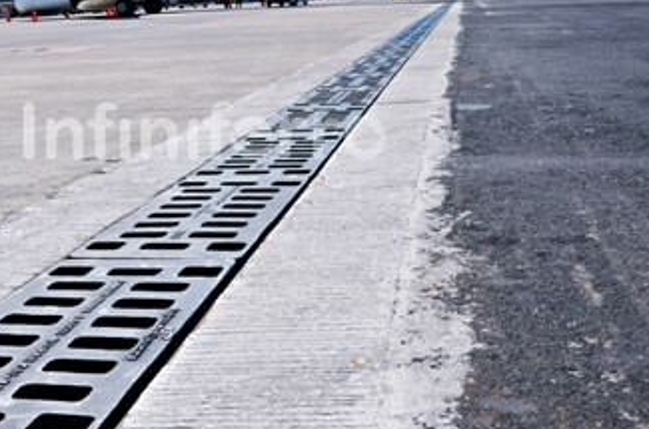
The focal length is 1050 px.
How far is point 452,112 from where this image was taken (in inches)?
350

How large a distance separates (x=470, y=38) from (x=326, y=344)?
57.8 ft

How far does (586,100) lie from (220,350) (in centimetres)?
699

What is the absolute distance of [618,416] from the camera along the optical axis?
2721 mm

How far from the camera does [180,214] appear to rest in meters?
5.18

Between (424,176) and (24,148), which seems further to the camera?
(24,148)

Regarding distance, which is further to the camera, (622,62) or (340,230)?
(622,62)

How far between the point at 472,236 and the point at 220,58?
12.3 metres

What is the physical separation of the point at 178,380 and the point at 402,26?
24.3 metres

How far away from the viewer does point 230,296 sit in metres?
3.79

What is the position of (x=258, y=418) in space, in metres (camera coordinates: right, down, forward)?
(-0.17, 0.51, 2.69)

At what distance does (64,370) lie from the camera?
120 inches

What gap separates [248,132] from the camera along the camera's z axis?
26.3 feet

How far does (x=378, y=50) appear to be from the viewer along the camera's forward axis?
17360mm

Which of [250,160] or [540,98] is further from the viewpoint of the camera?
[540,98]

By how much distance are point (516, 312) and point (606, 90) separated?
729 centimetres

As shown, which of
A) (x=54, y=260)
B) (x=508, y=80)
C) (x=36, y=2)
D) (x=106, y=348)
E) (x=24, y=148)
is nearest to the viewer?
(x=106, y=348)

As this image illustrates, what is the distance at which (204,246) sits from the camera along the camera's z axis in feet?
14.8

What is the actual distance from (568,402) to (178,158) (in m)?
4.46

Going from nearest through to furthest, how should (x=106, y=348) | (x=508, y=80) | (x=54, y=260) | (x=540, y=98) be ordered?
(x=106, y=348), (x=54, y=260), (x=540, y=98), (x=508, y=80)

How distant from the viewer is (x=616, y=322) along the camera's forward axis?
11.3 ft

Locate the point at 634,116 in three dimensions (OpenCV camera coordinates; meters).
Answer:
(2.38, -0.77, 8.41)

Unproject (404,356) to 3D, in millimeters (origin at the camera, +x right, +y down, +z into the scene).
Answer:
(227, 409, 3137)
